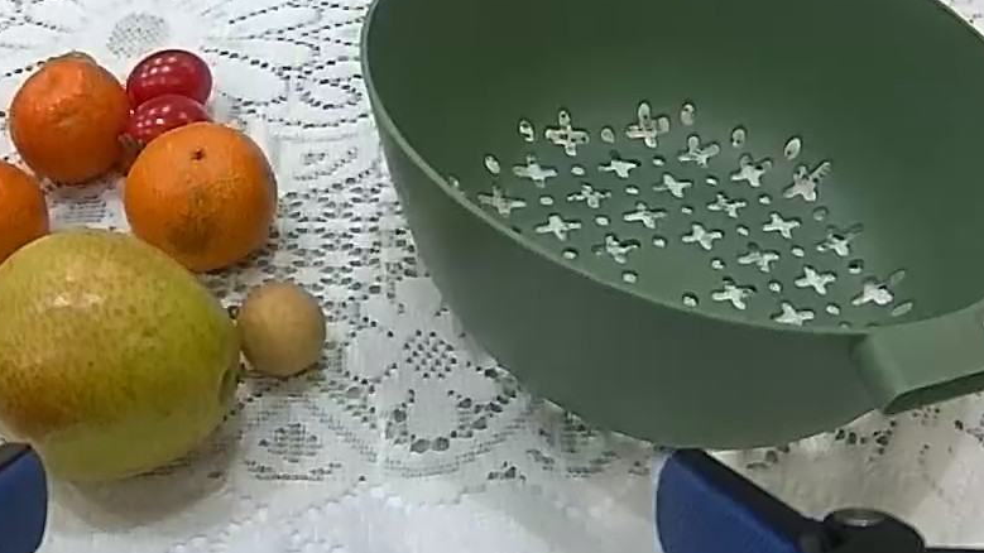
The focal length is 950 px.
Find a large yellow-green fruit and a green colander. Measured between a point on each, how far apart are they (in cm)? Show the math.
Large yellow-green fruit: at (99, 357), depth ≈ 20.7 cm
Green colander: at (716, 181), depth ≈ 31.8 cm
Offset in the image plane ≈ 19.1 cm
Depth offset = 31.8 − 20.7 = 11.1 cm
Straight-line distance = √(offset in the image plane² + depth offset²) = √(19.1² + 11.1²) = 22.1 cm
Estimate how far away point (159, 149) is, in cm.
28.6
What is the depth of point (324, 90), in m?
0.37
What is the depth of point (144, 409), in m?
0.21
